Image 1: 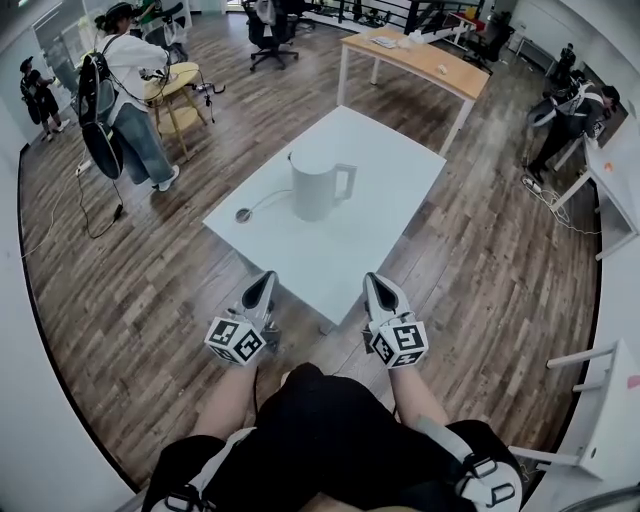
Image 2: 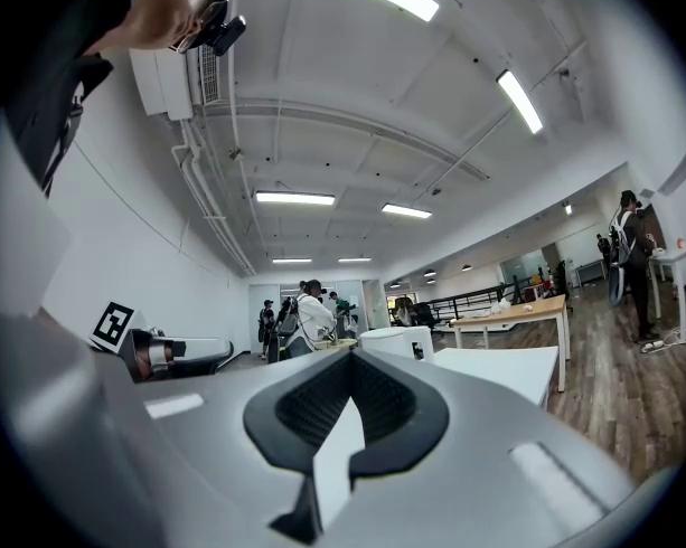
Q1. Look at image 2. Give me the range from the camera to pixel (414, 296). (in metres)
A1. 6.24

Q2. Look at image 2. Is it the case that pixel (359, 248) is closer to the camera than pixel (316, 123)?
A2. no

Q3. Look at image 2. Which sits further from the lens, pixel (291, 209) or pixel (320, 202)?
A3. pixel (291, 209)

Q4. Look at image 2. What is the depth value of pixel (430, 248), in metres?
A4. 4.41

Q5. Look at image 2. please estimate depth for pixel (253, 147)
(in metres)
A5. 1.97

